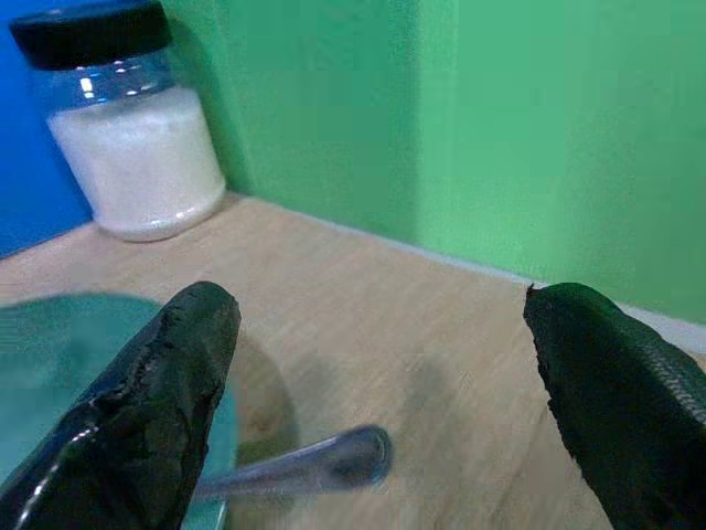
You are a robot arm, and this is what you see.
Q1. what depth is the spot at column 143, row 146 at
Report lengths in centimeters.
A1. 30.7

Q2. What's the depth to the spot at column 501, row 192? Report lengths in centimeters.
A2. 24.6

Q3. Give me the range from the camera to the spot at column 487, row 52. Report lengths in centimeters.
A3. 21.1

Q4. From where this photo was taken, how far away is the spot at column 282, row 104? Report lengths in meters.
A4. 0.307

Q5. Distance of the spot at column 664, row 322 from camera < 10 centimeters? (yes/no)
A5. No

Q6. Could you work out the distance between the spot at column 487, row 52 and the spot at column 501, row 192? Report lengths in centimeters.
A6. 7.2

